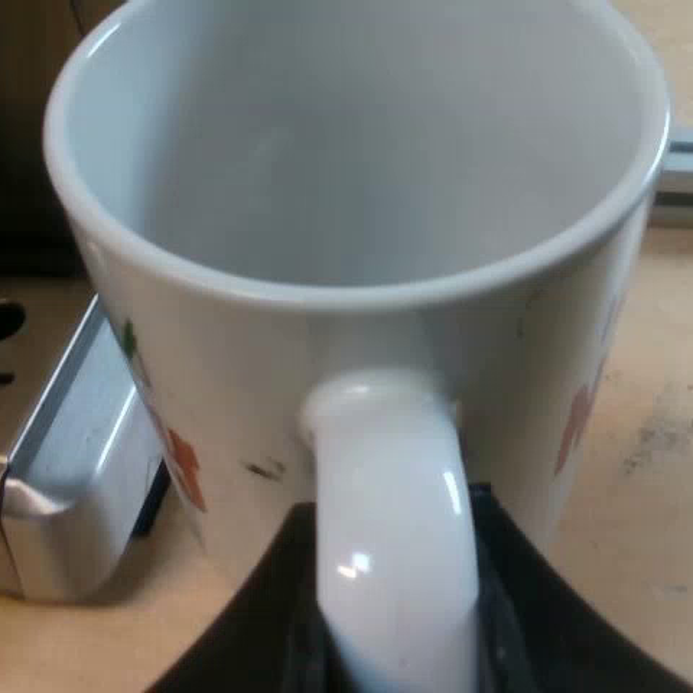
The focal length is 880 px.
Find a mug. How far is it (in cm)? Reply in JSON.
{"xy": [364, 276], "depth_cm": 18.6}
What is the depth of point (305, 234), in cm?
18.0
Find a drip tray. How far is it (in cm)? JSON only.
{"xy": [61, 464], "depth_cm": 26.0}
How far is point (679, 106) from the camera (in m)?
0.438
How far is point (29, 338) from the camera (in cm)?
29.0
